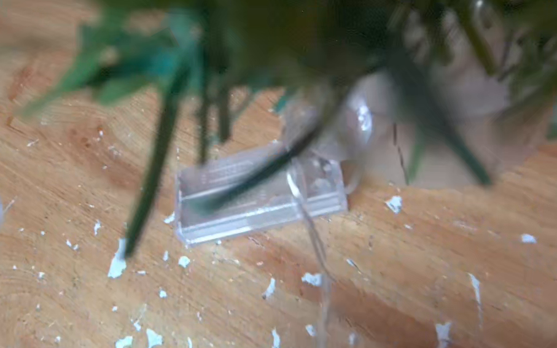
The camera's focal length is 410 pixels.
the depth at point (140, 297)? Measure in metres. about 0.192 metres
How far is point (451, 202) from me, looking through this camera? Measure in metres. about 0.168 metres
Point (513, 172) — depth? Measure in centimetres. about 16.6 centimetres
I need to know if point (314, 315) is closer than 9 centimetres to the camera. no
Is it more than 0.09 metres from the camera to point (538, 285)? yes
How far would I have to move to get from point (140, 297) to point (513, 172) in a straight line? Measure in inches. about 6.7 inches
